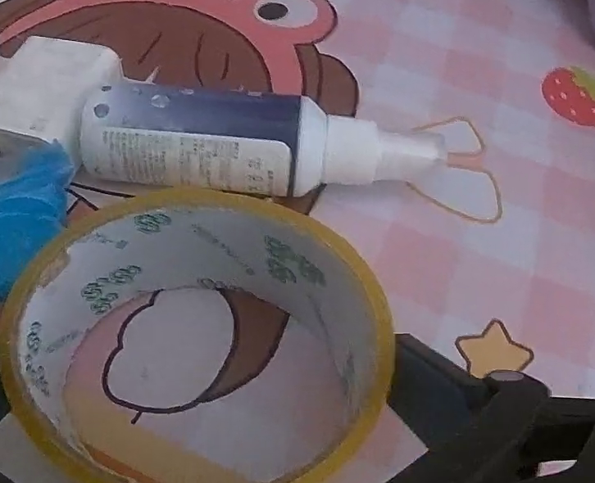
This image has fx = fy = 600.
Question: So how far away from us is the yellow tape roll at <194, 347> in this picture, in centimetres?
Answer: 17.3

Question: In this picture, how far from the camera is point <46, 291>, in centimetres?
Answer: 12.4

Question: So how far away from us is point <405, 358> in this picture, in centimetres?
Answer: 11.7

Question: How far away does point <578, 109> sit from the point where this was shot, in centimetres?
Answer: 24.2

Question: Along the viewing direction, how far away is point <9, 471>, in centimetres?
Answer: 14.4

